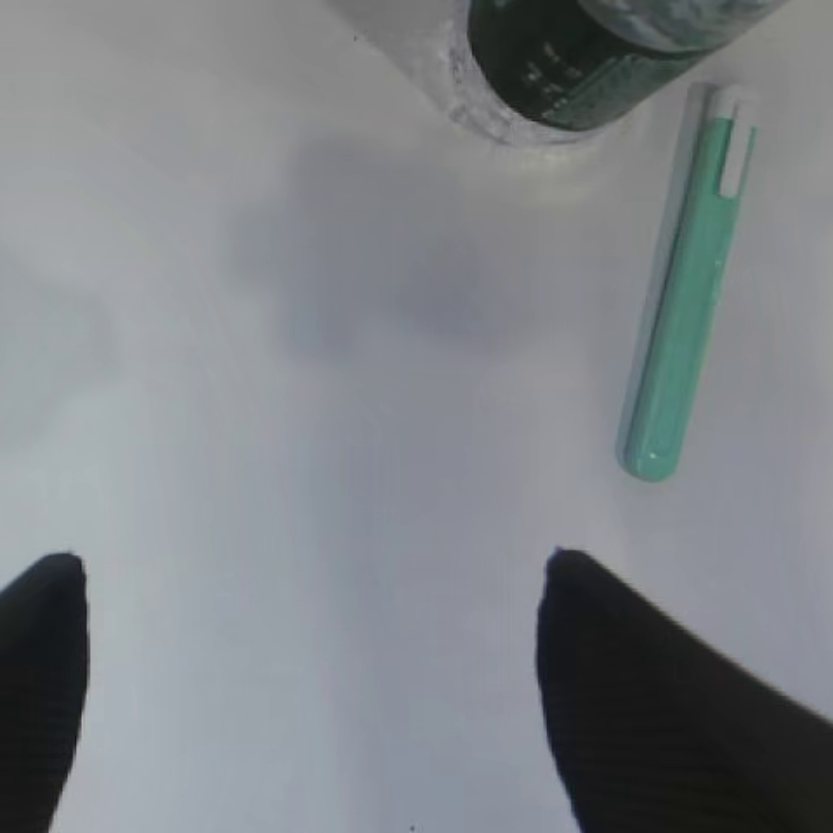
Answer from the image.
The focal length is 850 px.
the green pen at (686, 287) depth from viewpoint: 10.6 in
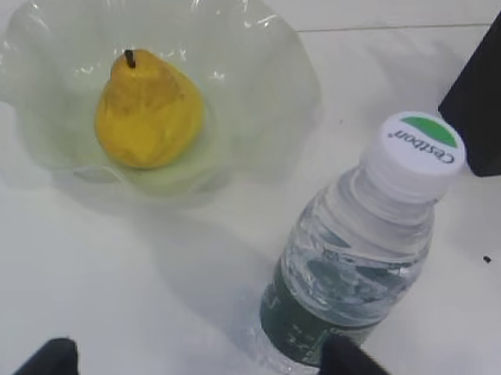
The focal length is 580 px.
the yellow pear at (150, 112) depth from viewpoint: 14.2 in
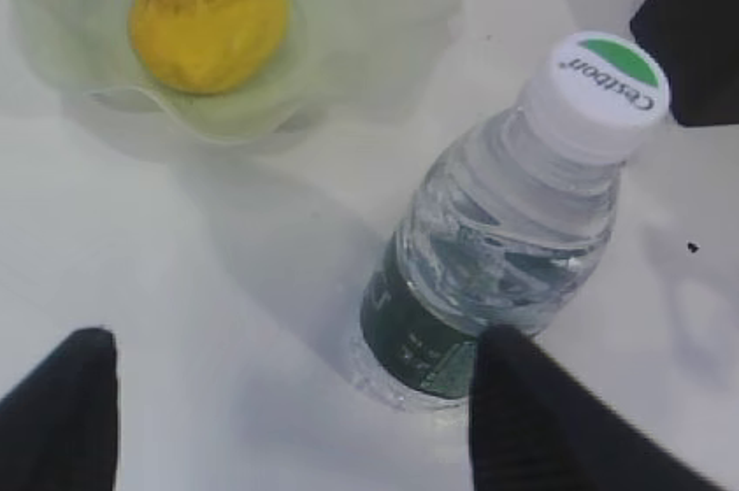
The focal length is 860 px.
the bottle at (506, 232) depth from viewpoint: 9.6 in
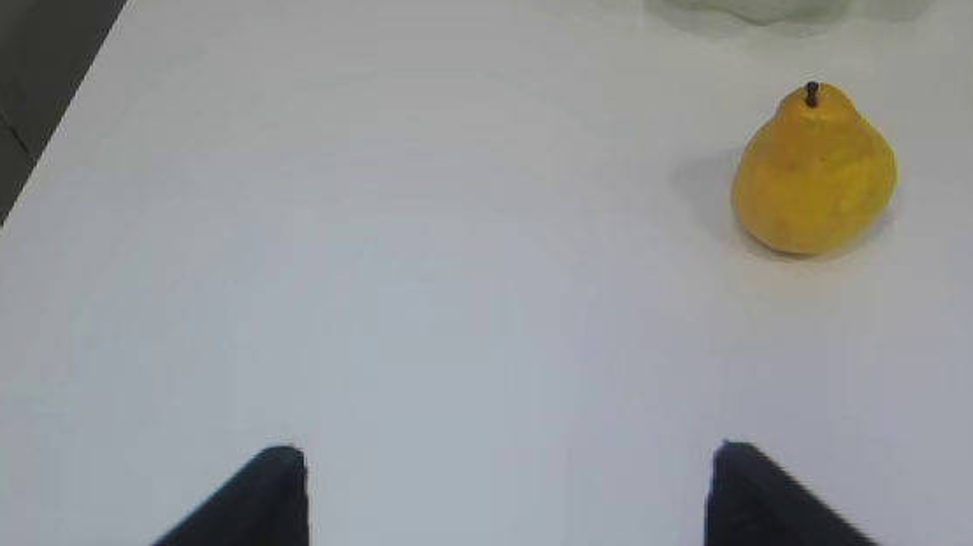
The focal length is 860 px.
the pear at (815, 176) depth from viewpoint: 15.1 in
